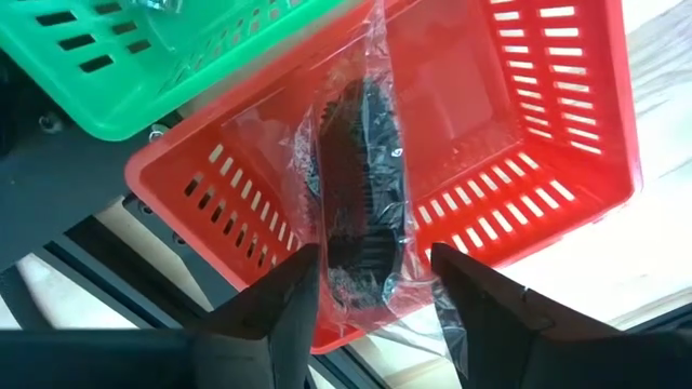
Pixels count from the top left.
With respect to the black comb located at <362, 185>, where is the red tray located at <542, 141> in depth from the camera: closer or farther? Answer: Farther
Moving the green tray located at <131, 75> toward the black comb located at <362, 185>: up or down, as seen in the picture? Answer: Down
Which way does the red tray located at <542, 141> have to go in the picture to reach the green tray located at <131, 75>? Up or down? Answer: Up
to avoid bumping into the red tray located at <542, 141>, should the gripper go left or right? Answer: Left
Horizontal direction for moving the black comb located at <362, 185> to the red tray located at <542, 141>? (left/right) Answer: Right
For the gripper to distance itself from the green tray located at <131, 75>, does it need to move left or right? Answer: Right
